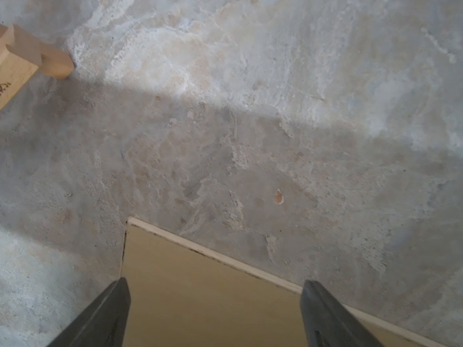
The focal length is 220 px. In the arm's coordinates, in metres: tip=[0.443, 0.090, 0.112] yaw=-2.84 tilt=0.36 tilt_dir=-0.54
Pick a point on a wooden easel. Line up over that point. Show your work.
Wooden easel: pixel (10, 55)
Where the gripper would land: (243, 204)
Offset right in the image ≈ -0.145 m
Offset up in the image ≈ 0.104 m
Image right, in the arm's axes = (cos(yaw), sin(yaw)) = (cos(-2.84), sin(-2.84)) = (-0.955, -0.297)
Image up, in the arm's axes = (-sin(yaw), cos(yaw)) = (0.297, -0.955)
Move = offset right × image right + offset up × image up = -0.145 × (-0.955, -0.297) + 0.104 × (0.297, -0.955) = (0.169, -0.056) m
New position = tip + move = (0.443, 0.090) + (0.169, -0.056) = (0.612, 0.034) m
Length of the move = √(0.169² + (-0.056)²) = 0.178 m
Lined up already (within 0.02 m)? 0.178 ≥ 0.02, so no
